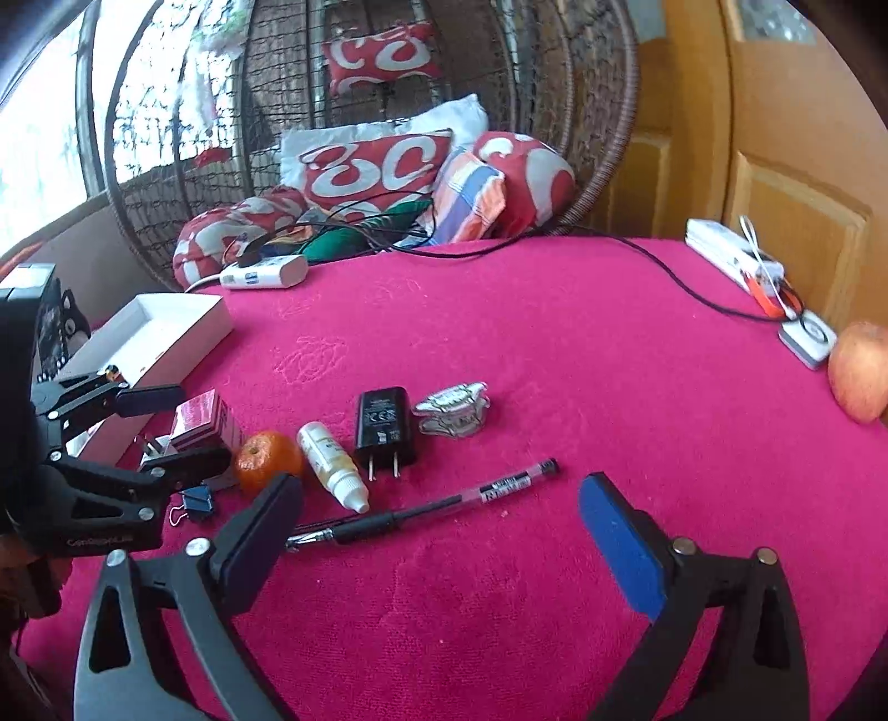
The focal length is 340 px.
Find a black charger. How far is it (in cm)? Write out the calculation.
Location: (383, 434)
Edges: (355, 437), (411, 430)
Apparent size = √((411 − 355)² + (437 − 430)²) = 56 px
True size ≈ 2.9 cm
Depth = focal length × true size / apparent size = 340 × 2.9 / 56 = 17.6 cm
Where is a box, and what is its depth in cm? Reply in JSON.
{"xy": [159, 336], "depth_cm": 32.8}
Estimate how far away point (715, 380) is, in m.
0.188
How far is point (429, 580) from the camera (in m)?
0.130
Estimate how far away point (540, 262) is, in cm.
34.2
